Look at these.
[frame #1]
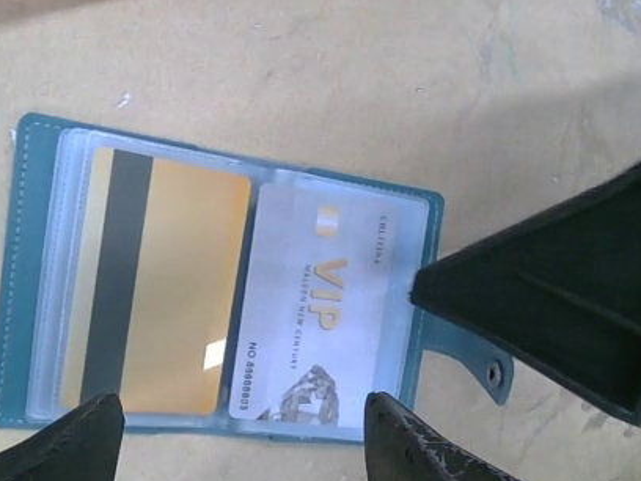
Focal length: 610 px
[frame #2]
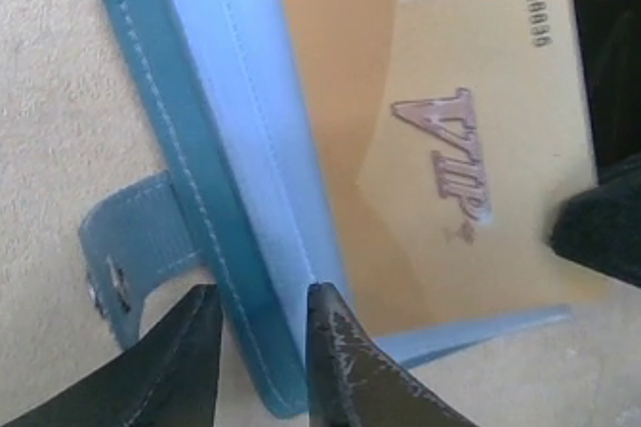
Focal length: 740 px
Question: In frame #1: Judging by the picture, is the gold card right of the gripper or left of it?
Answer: Left

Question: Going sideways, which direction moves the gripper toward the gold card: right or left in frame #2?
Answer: Right

